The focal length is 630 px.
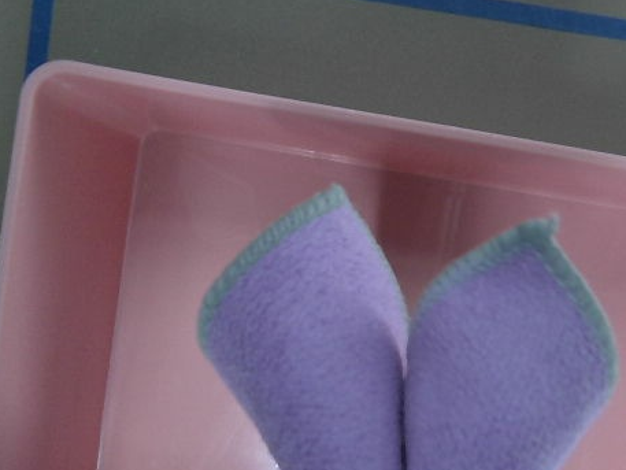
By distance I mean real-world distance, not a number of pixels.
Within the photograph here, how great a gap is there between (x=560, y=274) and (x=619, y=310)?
22.8 centimetres

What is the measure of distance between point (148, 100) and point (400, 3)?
141 millimetres

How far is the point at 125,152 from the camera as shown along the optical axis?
30.2 cm

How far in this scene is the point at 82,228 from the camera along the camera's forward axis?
10.68 inches

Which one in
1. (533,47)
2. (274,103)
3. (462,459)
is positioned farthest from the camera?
(533,47)

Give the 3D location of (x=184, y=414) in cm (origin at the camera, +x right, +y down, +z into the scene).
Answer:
(-6.6, 9.2, 32.5)

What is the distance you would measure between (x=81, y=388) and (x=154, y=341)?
1.65 inches

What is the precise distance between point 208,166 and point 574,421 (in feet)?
0.780

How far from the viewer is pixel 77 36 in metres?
0.320

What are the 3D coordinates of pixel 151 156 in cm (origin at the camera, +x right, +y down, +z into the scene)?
(-7.9, -3.8, 31.8)

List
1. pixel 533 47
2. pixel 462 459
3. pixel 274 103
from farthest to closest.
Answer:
pixel 533 47 → pixel 274 103 → pixel 462 459

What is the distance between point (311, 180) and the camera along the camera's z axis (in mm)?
317

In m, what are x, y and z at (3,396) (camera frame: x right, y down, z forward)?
(-0.111, 0.058, 0.232)

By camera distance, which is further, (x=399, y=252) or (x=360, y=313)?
(x=399, y=252)

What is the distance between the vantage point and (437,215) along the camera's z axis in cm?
31.5

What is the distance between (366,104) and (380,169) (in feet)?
0.107

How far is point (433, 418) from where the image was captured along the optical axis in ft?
0.381

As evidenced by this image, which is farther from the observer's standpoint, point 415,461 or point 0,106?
point 0,106

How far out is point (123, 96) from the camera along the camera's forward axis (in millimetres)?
241

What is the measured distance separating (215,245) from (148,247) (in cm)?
3.3

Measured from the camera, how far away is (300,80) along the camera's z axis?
1.037 ft

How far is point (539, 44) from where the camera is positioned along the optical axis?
31.0 centimetres

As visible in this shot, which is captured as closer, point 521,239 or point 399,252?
point 521,239
